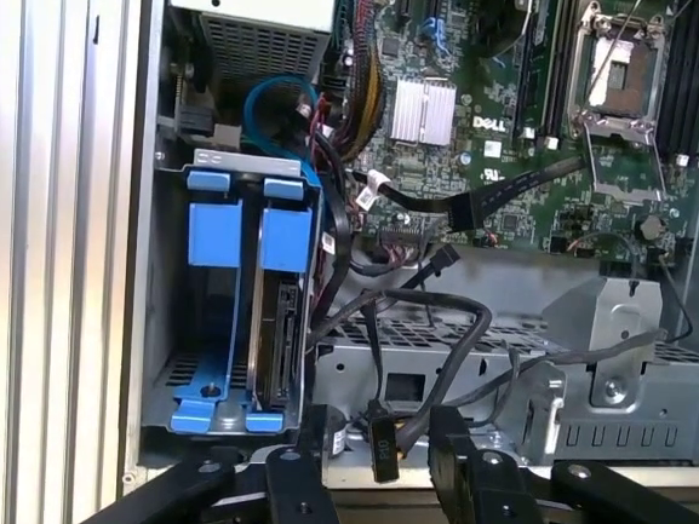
The camera sees the disk @ (269,343) at a depth of 0.213 metres.
The distance between the camera and the grey drive cage @ (160,293) comes out to 0.230 metres.
Measured from the camera, the farther of pixel (655,226) and the perforated grey bracket @ (436,334) is pixel (655,226).
Compared with pixel (315,445), pixel (74,96) is farther from the lens by 0.208 metres.
Going straight from the disk @ (269,343) to the grey drive cage @ (160,293) covers 0.062 metres.
